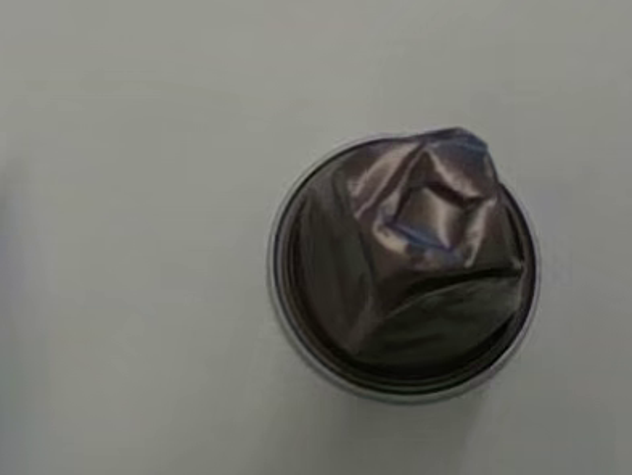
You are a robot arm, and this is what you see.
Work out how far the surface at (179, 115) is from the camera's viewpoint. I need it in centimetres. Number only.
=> 15.4
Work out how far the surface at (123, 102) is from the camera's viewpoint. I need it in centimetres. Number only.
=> 15.5
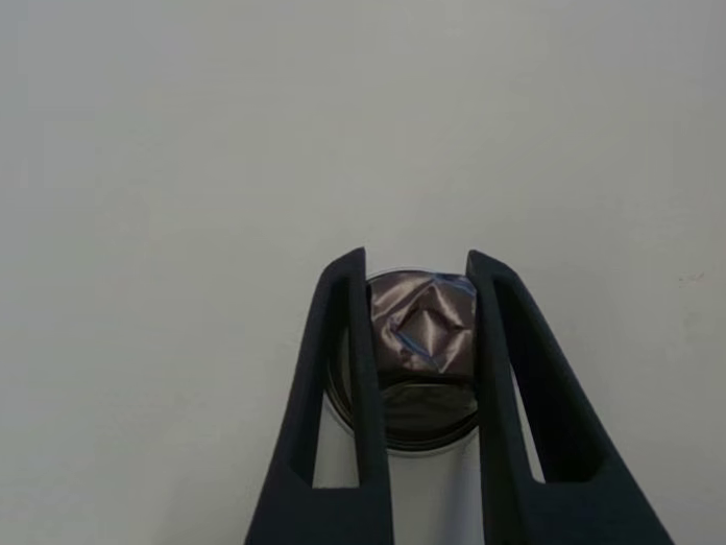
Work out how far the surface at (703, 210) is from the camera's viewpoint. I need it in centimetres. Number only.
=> 14.7
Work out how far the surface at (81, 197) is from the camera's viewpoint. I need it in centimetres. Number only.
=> 14.8
